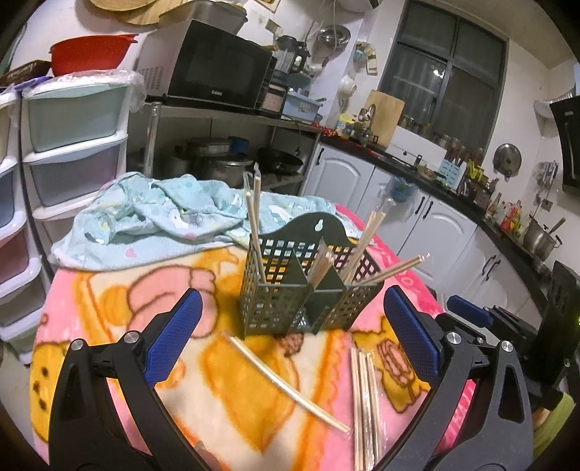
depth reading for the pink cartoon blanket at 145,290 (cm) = 27
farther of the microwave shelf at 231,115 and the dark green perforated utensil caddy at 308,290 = microwave shelf
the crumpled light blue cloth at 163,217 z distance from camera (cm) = 37
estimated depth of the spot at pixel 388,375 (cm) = 26
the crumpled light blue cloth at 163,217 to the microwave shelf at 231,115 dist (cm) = 51
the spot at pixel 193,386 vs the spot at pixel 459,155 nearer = spot at pixel 193,386
